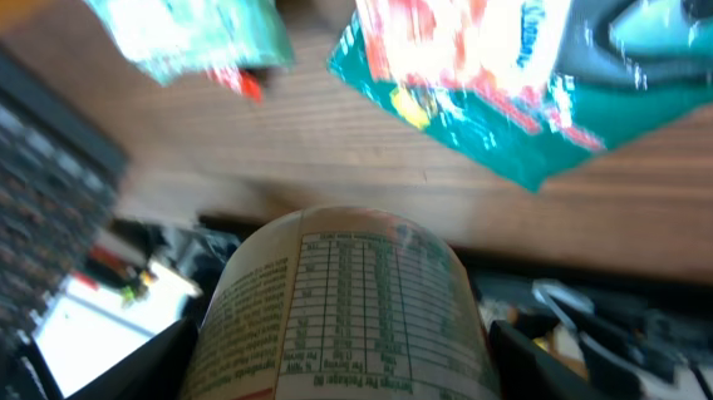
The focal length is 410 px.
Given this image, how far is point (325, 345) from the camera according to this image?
6.4cm

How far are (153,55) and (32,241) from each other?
33.0 centimetres

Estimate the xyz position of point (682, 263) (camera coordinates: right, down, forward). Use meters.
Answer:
(0.206, 0.040, 0.263)

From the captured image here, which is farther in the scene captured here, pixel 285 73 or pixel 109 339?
pixel 109 339

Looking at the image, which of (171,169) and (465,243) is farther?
(171,169)

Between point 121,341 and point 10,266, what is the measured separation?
240.3 cm

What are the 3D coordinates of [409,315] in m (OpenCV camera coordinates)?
(0.009, 0.020, 0.072)

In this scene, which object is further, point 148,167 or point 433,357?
point 148,167

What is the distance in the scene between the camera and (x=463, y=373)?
69 millimetres

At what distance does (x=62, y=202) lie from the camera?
0.450 metres

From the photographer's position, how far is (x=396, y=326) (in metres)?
0.069

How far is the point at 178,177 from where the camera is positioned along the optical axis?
501mm

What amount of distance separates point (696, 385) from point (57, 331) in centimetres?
272.7

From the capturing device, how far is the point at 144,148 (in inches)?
18.25

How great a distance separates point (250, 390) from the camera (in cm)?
6.1

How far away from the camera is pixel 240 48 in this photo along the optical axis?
0.679 feet

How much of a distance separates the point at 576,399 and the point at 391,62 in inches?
5.39

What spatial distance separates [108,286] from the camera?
5.305 feet

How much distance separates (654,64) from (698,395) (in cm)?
27.5

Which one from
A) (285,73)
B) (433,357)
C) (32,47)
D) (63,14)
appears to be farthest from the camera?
(32,47)

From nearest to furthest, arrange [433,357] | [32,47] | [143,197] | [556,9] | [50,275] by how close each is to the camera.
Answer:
[433,357] → [556,9] → [32,47] → [50,275] → [143,197]

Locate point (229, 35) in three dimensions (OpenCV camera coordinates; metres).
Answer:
(-0.065, -0.084, 0.203)

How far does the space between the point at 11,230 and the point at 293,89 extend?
362 millimetres
